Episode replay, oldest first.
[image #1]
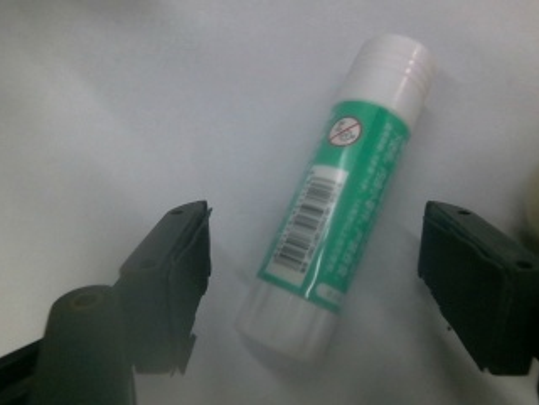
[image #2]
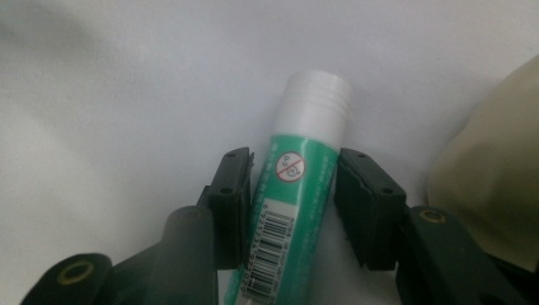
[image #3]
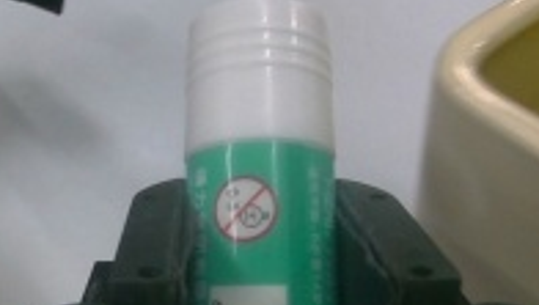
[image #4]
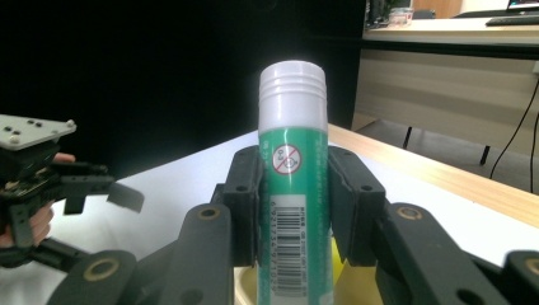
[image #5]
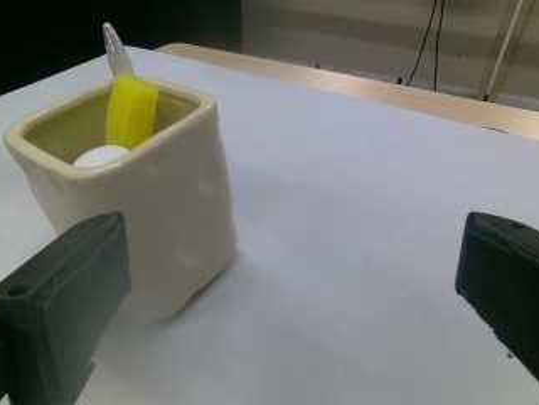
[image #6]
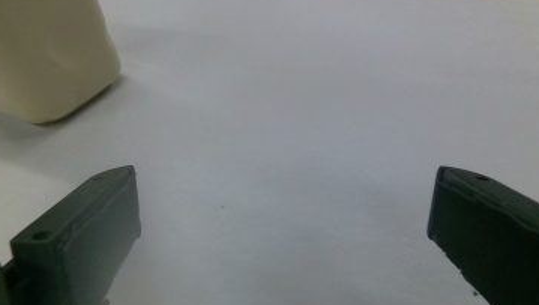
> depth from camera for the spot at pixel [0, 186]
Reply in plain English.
6.7 in from the camera.
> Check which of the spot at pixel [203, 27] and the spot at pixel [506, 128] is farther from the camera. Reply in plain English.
Probably the spot at pixel [203, 27].
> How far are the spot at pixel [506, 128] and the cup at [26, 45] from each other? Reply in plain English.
That's roughly 10.6 in.
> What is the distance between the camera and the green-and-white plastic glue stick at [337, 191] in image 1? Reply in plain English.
I'd estimate 3.8 in.
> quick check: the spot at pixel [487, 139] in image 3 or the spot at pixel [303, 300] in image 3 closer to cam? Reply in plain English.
The spot at pixel [303, 300] in image 3 sits closer.
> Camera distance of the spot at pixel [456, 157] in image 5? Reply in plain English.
Roughly 12.4 in.
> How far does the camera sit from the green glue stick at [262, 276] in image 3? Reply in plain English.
I'd say 3.0 in.
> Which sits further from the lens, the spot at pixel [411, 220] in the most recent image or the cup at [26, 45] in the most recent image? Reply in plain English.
The cup at [26, 45] in the most recent image is the farther one.
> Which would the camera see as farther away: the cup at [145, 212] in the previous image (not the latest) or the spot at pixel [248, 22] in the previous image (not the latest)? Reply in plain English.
The farther one is the spot at pixel [248, 22] in the previous image (not the latest).
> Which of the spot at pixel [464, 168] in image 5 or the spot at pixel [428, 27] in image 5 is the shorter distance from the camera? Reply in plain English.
The spot at pixel [464, 168] in image 5 is in front.
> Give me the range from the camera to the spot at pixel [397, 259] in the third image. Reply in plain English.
I'd estimate 2.8 in.
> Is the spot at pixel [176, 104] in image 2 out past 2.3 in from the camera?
Yes
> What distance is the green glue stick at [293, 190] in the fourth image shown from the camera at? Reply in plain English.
Maybe 3.1 in.
